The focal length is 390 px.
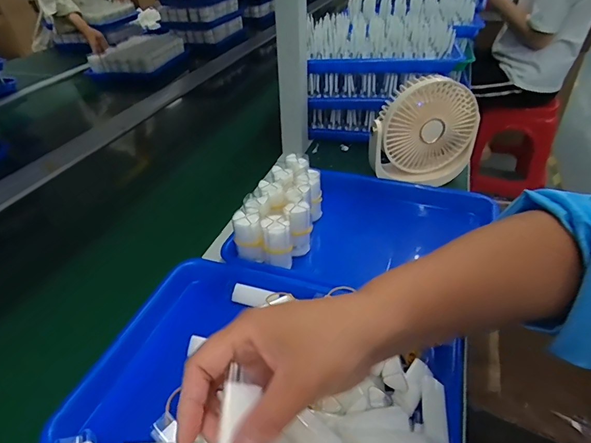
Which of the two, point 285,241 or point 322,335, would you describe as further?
point 285,241

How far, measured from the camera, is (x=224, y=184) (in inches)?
43.29

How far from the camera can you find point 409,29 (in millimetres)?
748

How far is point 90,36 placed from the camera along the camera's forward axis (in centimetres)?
127.6

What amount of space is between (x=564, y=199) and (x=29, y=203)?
99.0cm

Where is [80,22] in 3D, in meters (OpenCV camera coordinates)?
(-0.728, -0.676, 1.291)

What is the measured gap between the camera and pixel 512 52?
4.969ft

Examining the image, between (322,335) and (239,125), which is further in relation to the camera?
(239,125)

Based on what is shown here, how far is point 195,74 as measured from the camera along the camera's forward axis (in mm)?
1365

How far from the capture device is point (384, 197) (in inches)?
24.20

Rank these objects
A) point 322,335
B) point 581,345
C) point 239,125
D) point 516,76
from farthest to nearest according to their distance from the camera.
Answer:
1. point 516,76
2. point 239,125
3. point 581,345
4. point 322,335

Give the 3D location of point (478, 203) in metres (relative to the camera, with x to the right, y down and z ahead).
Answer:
(0.266, -0.026, 0.582)

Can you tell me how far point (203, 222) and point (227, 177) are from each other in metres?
0.144

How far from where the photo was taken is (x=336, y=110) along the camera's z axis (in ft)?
2.543

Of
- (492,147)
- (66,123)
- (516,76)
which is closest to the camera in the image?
(66,123)

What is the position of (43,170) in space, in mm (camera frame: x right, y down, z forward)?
(-589, -119, 892)

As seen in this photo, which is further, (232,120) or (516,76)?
(516,76)

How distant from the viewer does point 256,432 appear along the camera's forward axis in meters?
0.202

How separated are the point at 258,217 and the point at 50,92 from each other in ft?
3.852

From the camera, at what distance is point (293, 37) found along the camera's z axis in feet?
2.028

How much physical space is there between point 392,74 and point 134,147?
1.624 metres

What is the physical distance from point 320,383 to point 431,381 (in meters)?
0.181

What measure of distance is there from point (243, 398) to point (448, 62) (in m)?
0.623
